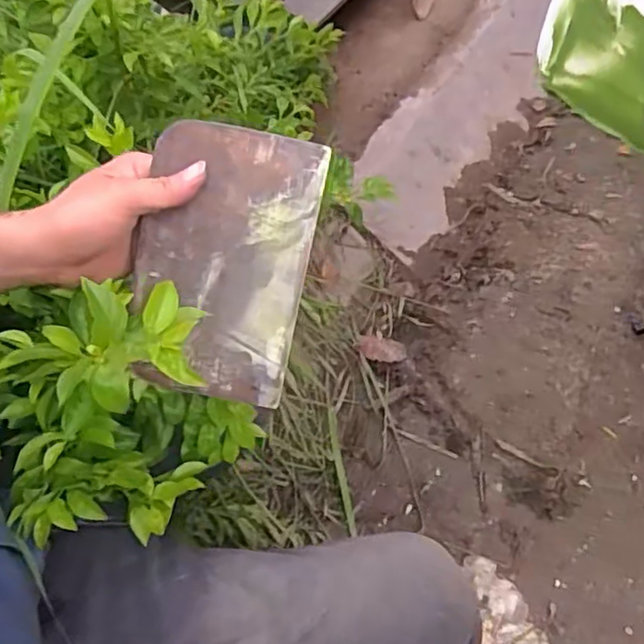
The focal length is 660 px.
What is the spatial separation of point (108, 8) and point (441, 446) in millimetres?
768

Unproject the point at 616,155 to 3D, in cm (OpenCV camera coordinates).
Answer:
(60.7, -34.3, 136.5)

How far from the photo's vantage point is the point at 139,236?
0.46 metres

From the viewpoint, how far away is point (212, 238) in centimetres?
45.8

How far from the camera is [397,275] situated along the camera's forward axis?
1.19 meters

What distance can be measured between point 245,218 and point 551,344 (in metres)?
0.83

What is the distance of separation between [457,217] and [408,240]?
0.13 metres

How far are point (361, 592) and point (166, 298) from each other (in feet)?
0.97

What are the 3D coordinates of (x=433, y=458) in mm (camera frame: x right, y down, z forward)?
(175, 214, 1041)

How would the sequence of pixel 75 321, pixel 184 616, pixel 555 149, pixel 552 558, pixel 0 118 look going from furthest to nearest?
1. pixel 555 149
2. pixel 552 558
3. pixel 0 118
4. pixel 184 616
5. pixel 75 321

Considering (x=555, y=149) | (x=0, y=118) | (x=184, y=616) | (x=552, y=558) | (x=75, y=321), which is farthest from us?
(x=555, y=149)

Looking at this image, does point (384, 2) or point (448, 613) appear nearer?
point (448, 613)

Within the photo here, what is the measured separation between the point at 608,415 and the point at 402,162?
1.899 feet

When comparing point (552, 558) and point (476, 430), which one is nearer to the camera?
point (552, 558)

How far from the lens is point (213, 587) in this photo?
1.717 feet

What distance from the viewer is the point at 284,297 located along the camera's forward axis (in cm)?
46.7

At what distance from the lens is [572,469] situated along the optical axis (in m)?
1.02

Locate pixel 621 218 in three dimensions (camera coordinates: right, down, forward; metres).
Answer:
(0.581, -0.201, 1.285)

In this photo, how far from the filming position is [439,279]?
3.977 ft

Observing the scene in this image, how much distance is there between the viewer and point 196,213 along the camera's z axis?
17.83 inches

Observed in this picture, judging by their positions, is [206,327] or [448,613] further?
[448,613]

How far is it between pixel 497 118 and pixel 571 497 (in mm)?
806

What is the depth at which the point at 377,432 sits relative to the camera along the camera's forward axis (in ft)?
3.50
